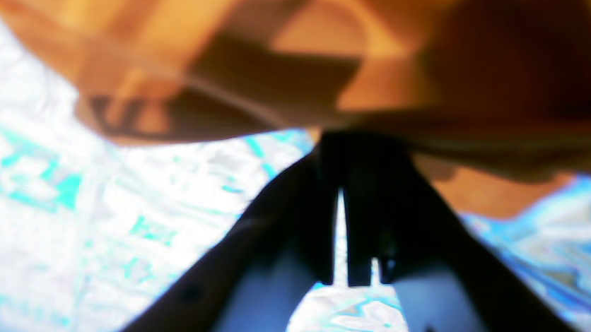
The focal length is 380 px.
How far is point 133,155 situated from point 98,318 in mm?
357

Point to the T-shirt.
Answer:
(393, 20)

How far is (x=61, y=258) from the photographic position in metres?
0.36

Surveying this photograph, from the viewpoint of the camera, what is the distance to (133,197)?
0.801 ft

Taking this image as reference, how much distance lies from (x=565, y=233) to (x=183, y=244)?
9.11 inches

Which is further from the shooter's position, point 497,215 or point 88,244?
point 88,244

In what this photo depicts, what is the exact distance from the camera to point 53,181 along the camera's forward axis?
0.837ft

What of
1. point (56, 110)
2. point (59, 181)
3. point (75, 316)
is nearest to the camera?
point (56, 110)

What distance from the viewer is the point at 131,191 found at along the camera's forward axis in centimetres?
23.9

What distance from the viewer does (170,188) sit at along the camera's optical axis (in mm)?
226

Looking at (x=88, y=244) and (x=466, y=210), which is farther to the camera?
(x=88, y=244)

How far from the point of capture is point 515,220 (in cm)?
15.9

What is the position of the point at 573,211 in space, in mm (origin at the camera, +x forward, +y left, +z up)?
(147, -119, -20)

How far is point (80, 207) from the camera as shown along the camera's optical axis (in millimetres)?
273

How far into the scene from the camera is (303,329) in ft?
1.08

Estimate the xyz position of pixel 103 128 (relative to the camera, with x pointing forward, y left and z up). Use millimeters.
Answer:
(197, 89, 17)

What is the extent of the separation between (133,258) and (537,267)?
0.931 ft

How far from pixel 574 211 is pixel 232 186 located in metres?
0.16
